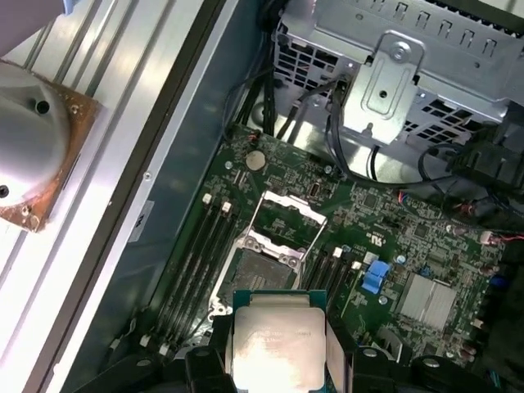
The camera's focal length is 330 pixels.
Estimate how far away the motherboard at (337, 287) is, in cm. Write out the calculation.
Real span ≈ 30.4 cm
Edges: (184, 225), (469, 340)
Span in the image = √((469 − 184)² + (340 − 225)²) = 307 px
Distance = focal length × real span / span in the image = 330 × 30.4 / 307 = 32.7 cm
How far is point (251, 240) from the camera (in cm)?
32.0
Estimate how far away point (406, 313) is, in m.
0.308
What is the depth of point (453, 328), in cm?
31.7
